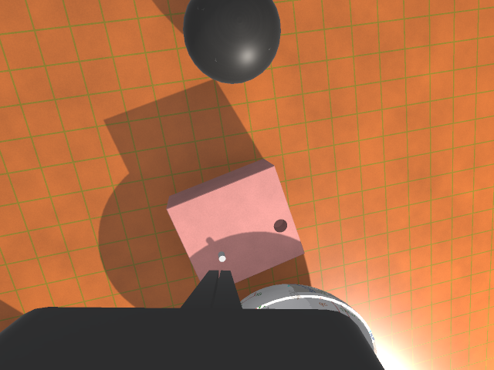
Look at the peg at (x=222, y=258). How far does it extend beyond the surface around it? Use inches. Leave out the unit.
0.3
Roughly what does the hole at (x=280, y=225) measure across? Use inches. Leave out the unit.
0.4
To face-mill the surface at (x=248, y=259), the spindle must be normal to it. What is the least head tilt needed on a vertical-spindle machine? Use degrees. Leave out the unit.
0
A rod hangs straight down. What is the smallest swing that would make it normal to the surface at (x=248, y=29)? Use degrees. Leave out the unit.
11
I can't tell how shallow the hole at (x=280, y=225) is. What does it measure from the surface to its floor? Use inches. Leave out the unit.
0.5
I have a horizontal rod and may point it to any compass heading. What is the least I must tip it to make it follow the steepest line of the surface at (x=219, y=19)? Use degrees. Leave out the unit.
23
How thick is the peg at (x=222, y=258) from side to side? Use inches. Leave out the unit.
0.2
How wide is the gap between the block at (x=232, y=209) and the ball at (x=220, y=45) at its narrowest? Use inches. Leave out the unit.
2.5
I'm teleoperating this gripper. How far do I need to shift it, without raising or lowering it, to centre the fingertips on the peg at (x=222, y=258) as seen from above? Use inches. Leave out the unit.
1.7
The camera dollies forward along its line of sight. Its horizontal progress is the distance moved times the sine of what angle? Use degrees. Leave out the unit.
16
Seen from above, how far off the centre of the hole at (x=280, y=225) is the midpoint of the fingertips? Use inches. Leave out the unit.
2.4
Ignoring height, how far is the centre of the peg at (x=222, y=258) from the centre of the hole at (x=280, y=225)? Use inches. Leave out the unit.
2.0
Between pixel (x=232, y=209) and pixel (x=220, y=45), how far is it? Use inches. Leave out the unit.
4.5
